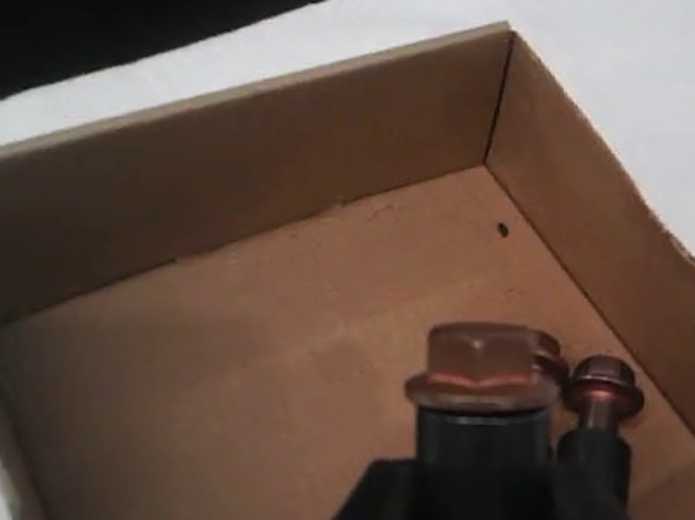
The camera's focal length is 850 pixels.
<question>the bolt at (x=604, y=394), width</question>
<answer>Approximately 1.8 centimeters</answer>
